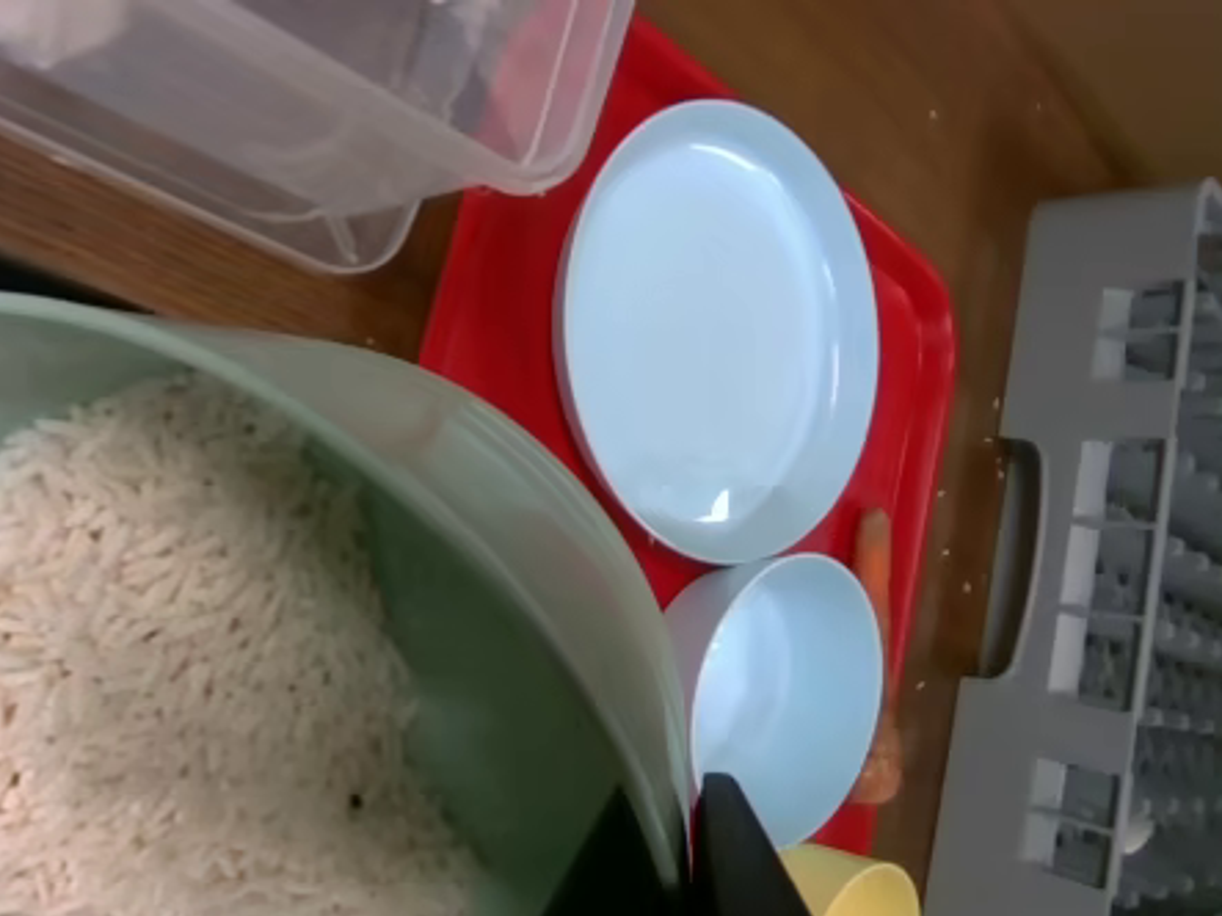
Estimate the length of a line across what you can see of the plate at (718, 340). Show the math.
Actual span: about 18.4 cm
Edge pixels: (715, 103), (715, 561)
Apparent span = 561 - 103 = 458 px
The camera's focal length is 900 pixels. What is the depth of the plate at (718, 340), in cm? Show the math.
Distance from the camera = focal length * actual span / apparent span = 900 * 18.4 / 458 = 36.2 cm
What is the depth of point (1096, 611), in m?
0.51
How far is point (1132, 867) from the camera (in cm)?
61.6
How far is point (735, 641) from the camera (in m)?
0.40
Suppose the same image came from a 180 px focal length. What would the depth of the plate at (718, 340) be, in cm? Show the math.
Distance from the camera = focal length * actual span / apparent span = 180 * 18.4 / 458 = 7.2 cm
